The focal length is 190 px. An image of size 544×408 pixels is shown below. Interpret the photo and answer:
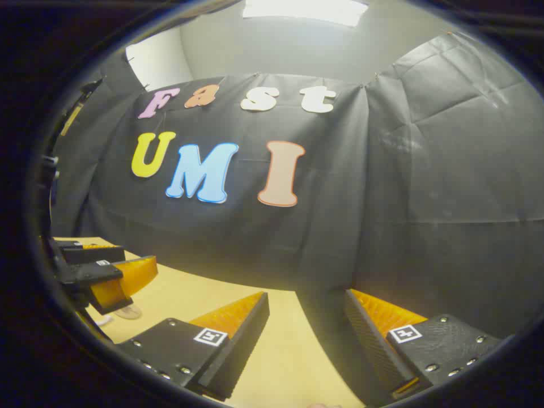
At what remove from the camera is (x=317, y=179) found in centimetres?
74.5

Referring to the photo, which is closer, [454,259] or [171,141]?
[454,259]

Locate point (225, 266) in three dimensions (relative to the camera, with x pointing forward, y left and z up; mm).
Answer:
(710, 206, -292)

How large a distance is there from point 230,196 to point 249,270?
350mm

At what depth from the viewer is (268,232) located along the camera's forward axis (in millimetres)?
717

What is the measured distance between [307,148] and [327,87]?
52.7cm

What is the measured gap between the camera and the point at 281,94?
0.847 m

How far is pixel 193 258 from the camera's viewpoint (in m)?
0.725

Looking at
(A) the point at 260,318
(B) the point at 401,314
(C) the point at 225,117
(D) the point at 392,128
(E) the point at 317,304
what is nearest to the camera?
(B) the point at 401,314

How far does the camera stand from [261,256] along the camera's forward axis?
0.704m

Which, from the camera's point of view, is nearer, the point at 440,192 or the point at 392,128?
the point at 440,192

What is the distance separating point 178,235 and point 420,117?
1.103 m

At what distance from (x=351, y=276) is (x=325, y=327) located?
31.5 cm

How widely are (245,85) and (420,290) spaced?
1371 mm

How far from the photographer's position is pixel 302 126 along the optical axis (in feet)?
2.579

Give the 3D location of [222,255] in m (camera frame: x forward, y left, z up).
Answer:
(0.717, 0.214, -0.238)

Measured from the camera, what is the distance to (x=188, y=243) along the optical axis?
2.417 feet

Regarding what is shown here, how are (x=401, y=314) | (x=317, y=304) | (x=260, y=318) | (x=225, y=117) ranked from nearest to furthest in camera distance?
(x=401, y=314)
(x=260, y=318)
(x=317, y=304)
(x=225, y=117)

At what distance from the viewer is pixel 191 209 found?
0.760 metres

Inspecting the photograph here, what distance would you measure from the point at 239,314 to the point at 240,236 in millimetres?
632

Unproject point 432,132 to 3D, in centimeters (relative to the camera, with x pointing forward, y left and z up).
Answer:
(35.0, -47.2, 26.3)

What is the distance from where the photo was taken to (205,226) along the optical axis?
2.425 feet

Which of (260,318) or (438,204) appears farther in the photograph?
(438,204)
